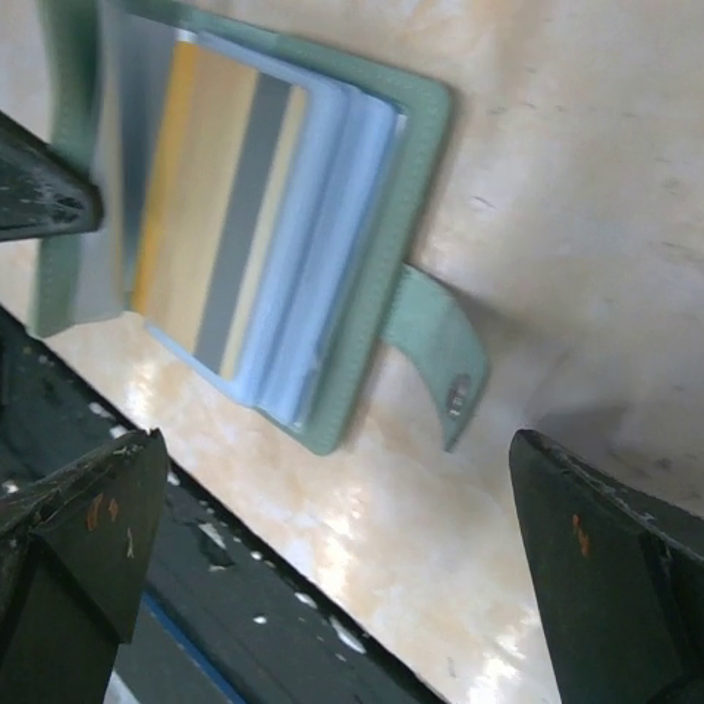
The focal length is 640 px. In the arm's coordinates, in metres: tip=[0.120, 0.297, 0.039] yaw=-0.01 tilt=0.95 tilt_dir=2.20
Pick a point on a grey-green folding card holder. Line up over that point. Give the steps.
Grey-green folding card holder: pixel (404, 311)
Spot straight below the gripper: (406, 419)
Error right in the image ≈ 0.000 m
Error up in the image ≈ 0.029 m
Image right, in the arm's axes = (cos(yaw), sin(yaw)) = (cos(-0.01), sin(-0.01)) = (1.000, -0.010)
Image up, in the arm's axes = (-sin(yaw), cos(yaw)) = (0.010, 1.000)
Move = error right × image right + error up × image up = 0.000 × (1.000, -0.010) + 0.029 × (0.010, 1.000) = (0.000, 0.029) m
New position = tip + move = (0.120, 0.297) + (0.000, 0.029) = (0.120, 0.326) m
Distance to move = √(0.000² + 0.029²) = 0.029 m
Lined up before the move (within 0.02 m)? 0.029 ≥ 0.02, so no
